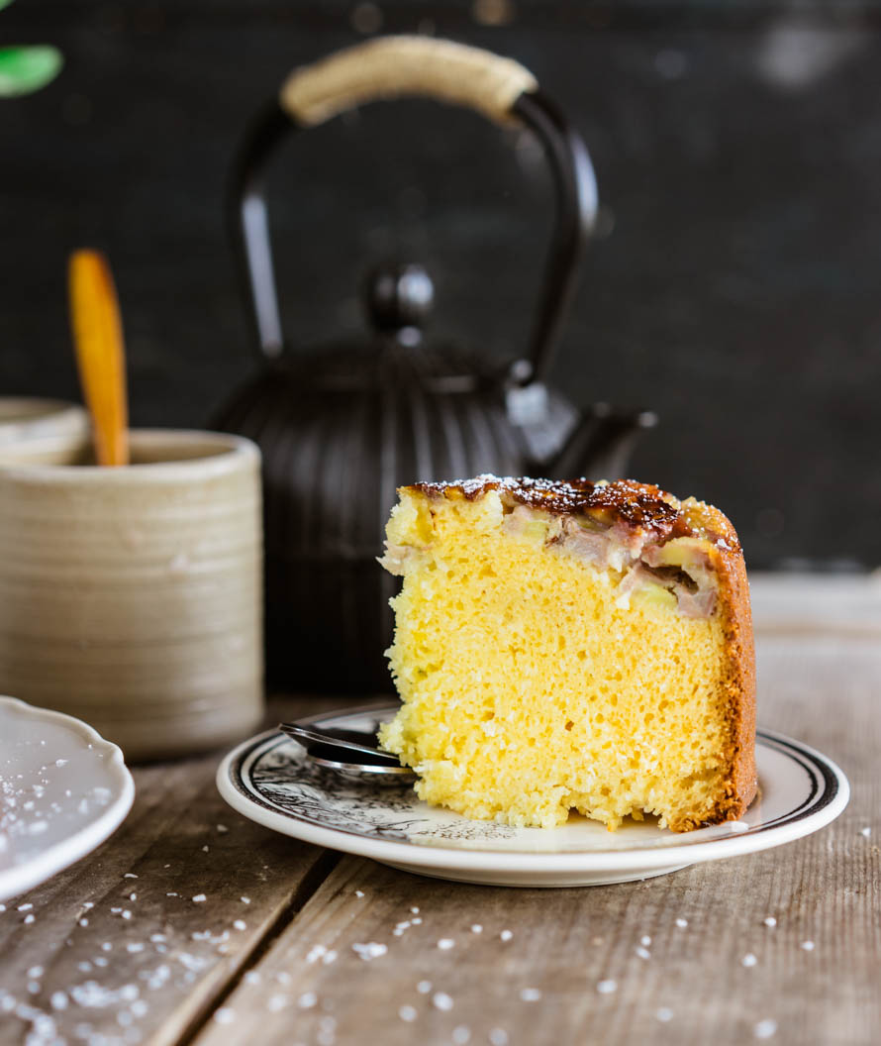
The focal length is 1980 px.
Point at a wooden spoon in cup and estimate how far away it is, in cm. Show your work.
Pixel: (99, 353)
Opposite edges: (85, 250), (114, 464)
Span in the image = sqrt((114 - 85)^2 + (464 - 250)^2) = 216 px
True span: about 6.9 cm
Depth = focal length * true span / span in the image = 1980 * 6.9 / 216 = 63.2 cm
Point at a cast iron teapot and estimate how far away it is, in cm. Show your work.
Pixel: (393, 376)
Opposite edges: (331, 690), (461, 48)
Span in the image = sqrt((461 - 331)^2 + (690 - 48)^2) = 655 px
True span: about 21.7 cm
Depth = focal length * true span / span in the image = 1980 * 21.7 / 655 = 65.6 cm
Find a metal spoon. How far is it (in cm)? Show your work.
Pixel: (348, 752)
Opposite edges: (279, 723), (415, 780)
Span in the image = sqrt((415 - 279)^2 + (780 - 723)^2) = 147 px
True span: about 3.9 cm
Depth = focal length * true span / span in the image = 1980 * 3.9 / 147 = 52.5 cm
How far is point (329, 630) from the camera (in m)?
0.644
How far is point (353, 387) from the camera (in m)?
0.652
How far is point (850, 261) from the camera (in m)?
0.846
